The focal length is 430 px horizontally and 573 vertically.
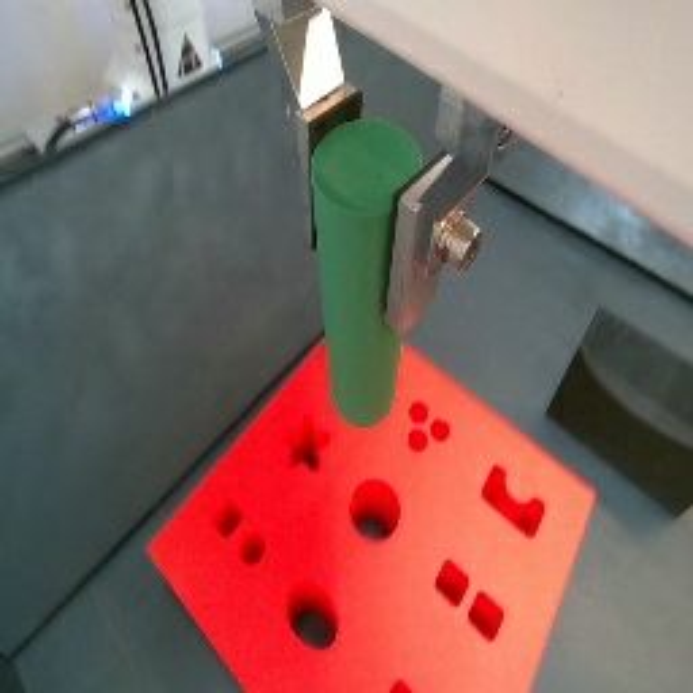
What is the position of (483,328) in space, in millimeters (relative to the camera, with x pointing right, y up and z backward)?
(158, 17, -462)

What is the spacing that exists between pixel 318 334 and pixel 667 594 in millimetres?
338

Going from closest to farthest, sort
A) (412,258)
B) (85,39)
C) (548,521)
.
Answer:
(412,258)
(548,521)
(85,39)

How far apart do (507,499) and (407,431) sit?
0.083m

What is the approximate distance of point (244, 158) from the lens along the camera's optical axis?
0.402m

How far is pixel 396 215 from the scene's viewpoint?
12.0cm

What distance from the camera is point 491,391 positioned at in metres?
0.420

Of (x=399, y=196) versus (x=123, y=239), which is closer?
(x=399, y=196)

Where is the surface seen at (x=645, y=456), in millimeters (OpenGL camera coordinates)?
(258, -67, -352)

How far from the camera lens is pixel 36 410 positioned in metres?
0.305

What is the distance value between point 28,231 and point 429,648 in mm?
350

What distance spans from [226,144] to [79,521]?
26.8 cm

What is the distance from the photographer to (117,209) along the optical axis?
340 millimetres

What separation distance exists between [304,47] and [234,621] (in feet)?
0.814

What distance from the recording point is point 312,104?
0.427 ft

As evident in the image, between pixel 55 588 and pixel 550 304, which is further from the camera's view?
pixel 550 304

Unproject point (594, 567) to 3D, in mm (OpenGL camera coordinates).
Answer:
(204, -131, -335)

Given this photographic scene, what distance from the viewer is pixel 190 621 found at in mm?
312

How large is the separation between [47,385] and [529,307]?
18.34 inches

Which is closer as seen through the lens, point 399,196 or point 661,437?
point 399,196

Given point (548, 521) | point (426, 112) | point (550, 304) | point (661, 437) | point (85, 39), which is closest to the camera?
point (548, 521)

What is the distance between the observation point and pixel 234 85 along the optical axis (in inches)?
15.66

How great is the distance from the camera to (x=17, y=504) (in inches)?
11.70
